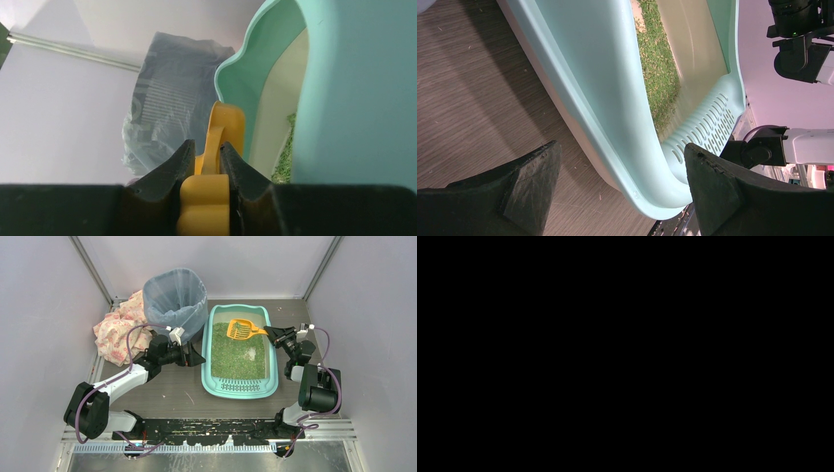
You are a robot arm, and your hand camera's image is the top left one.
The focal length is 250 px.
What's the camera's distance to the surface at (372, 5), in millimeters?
129 millimeters or so.

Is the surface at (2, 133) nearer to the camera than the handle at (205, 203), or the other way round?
The handle at (205, 203) sits closer.

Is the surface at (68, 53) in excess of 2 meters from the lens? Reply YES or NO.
NO

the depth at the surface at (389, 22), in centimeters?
Somewhere near 12.7 centimeters.

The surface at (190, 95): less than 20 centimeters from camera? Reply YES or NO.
NO

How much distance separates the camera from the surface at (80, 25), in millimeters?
About 816 millimeters.

